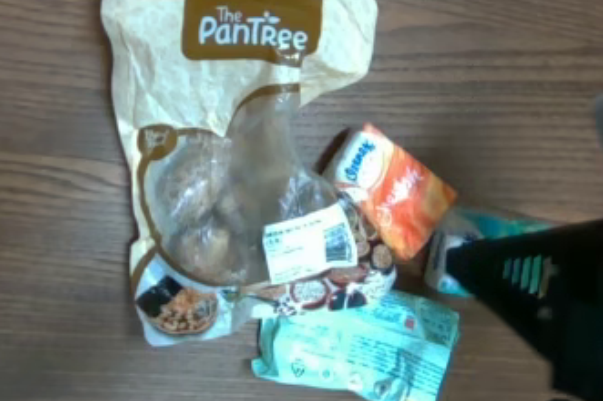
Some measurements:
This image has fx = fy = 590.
Prompt: Let me know the length of the white barcode label near column 308, row 243. Answer in a sentence.
Response: In real life, the white barcode label near column 308, row 243 is about 1.9 inches long.

Prompt: Now determine: the light-green packet near column 374, row 350 or the tan Pantree pouch, which is farther from the camera? Answer in a sentence.
Response: In this photo, of the light-green packet near column 374, row 350 and the tan Pantree pouch, the more distant one is the light-green packet.

Prompt: Find the distance between the white barcode label near column 308, row 243 and the camera. Answer in a sentence.
Response: The camera depth at the white barcode label near column 308, row 243 is 12.2 inches.

